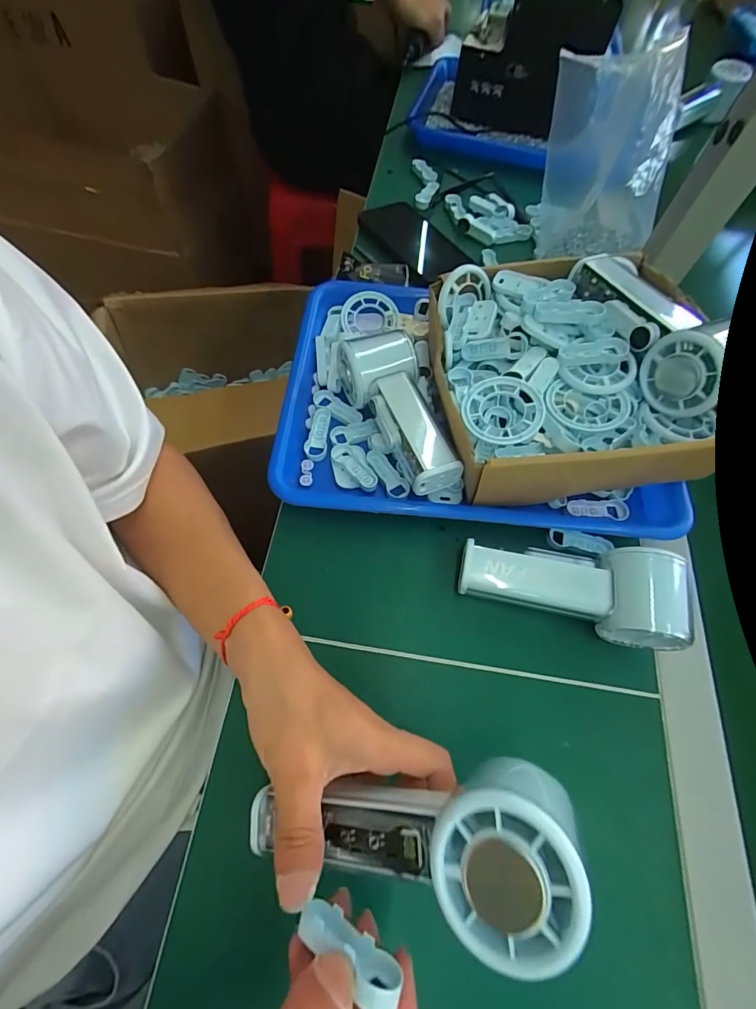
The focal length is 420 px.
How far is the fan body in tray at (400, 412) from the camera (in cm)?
34.8
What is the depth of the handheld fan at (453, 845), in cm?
18.9
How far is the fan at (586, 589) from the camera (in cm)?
29.5
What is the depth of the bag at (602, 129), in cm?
40.9
